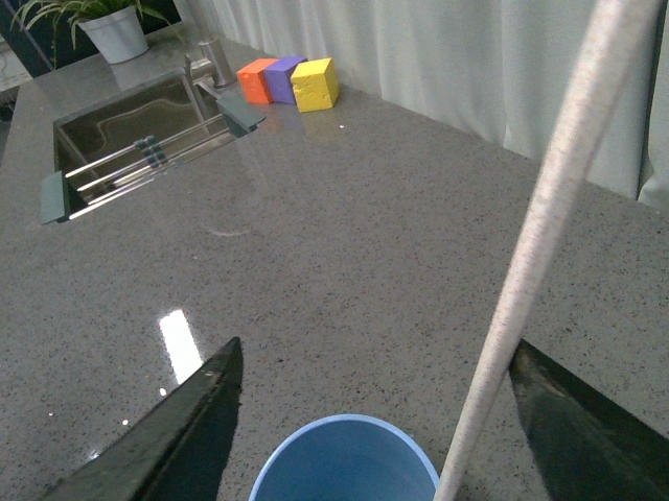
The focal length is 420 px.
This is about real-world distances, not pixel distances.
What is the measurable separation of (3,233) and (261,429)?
0.596m

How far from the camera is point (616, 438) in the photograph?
0.223 feet

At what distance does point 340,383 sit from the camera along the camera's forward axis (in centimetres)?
31.0

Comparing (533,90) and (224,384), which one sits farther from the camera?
(533,90)

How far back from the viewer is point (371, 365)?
31.6 cm

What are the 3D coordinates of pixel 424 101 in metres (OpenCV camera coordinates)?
(0.124, -0.213, 0.574)

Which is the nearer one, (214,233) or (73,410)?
(73,410)

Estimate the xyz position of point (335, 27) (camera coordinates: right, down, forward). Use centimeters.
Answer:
(0.0, -36.5, 66.2)

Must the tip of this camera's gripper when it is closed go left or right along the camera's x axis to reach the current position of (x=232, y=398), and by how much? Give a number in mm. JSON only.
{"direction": "left", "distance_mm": 30}

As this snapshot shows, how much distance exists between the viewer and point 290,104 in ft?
2.428

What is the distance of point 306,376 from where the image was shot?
32.2cm

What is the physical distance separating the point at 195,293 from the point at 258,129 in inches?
14.52

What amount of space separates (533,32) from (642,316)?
0.271 metres

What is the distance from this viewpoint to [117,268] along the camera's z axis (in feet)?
1.618

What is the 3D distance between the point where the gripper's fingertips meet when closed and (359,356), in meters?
0.232

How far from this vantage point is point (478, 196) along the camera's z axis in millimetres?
433

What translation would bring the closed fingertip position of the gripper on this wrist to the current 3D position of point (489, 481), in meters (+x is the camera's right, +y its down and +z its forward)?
(0.082, 0.109, 0.139)

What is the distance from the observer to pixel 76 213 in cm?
63.0

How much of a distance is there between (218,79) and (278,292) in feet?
2.054

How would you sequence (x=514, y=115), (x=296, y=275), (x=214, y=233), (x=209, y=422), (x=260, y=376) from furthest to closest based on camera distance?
(x=214, y=233)
(x=514, y=115)
(x=296, y=275)
(x=260, y=376)
(x=209, y=422)

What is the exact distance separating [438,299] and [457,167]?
200 millimetres

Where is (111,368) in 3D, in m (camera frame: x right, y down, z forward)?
(-0.204, 0.104, 0.376)

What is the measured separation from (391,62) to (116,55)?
952mm

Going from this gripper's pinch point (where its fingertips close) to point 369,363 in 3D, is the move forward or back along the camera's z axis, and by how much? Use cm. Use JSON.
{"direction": "forward", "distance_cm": 21.7}

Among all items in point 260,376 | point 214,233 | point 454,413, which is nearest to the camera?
point 454,413

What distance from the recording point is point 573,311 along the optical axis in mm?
309

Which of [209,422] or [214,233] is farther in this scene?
[214,233]
